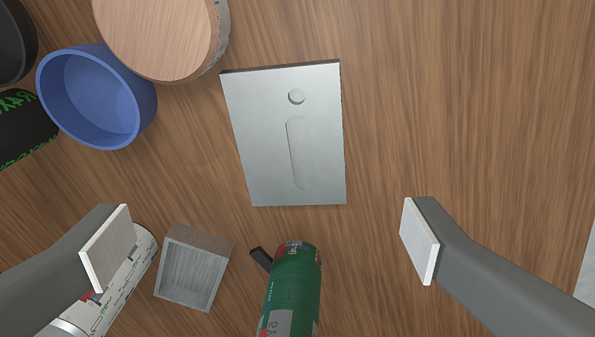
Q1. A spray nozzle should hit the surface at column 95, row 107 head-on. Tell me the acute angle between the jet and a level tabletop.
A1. 90°

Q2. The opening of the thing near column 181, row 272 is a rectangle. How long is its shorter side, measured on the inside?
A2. 6.0 cm

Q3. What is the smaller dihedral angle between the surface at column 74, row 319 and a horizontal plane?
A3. 90°

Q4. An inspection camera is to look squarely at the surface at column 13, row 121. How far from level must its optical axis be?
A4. 0°

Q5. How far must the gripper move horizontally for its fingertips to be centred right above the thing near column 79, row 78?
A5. 16.9 cm

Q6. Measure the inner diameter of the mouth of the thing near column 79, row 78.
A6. 7.5 cm

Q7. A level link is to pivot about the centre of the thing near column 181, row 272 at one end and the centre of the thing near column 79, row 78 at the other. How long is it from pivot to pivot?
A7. 21.3 cm

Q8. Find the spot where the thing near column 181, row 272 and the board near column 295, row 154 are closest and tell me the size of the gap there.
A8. 6.8 cm

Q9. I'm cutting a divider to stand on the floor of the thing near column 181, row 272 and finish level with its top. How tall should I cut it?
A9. 1.9 cm

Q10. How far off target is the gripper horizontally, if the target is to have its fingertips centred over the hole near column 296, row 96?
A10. 1.4 cm

